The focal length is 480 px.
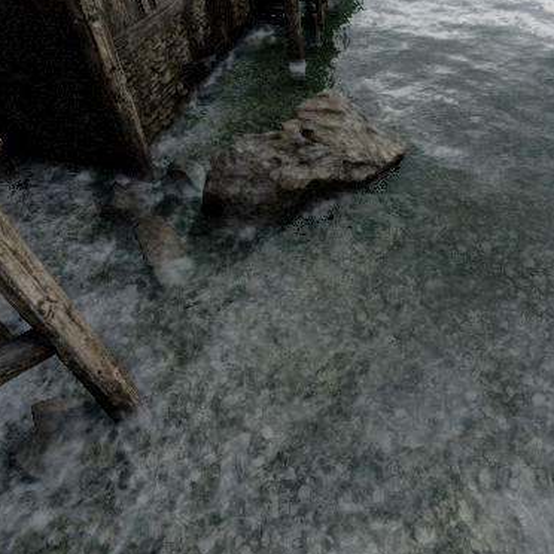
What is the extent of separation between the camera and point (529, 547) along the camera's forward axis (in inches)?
224

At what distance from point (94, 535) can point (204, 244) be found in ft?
15.5

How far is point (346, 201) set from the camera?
31.1 feet

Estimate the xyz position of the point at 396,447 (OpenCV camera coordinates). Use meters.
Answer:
(1.67, 2.29, 6.62)

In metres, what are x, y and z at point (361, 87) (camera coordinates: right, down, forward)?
(2.21, -4.96, 11.76)

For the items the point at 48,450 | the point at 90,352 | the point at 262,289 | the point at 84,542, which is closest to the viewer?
the point at 90,352

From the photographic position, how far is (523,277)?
319 inches

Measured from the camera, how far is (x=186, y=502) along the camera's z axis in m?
6.50

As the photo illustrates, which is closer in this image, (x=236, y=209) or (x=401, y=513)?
(x=401, y=513)

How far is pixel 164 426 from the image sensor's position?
7.14 m

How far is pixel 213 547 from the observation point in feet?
20.2

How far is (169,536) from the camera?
6.24m

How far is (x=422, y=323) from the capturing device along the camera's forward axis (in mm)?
7756

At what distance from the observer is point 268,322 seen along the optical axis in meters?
8.08

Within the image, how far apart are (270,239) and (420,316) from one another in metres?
3.19

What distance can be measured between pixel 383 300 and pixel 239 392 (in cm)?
281

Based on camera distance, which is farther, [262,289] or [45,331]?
[262,289]

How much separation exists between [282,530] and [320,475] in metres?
0.78

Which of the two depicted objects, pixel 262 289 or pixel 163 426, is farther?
pixel 262 289

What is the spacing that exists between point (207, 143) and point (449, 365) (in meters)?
7.33

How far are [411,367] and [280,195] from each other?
12.0ft

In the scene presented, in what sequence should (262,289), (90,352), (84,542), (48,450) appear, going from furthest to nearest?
(262,289) > (48,450) > (84,542) > (90,352)

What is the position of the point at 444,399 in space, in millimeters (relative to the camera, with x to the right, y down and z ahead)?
(2472, 1763, 6942)
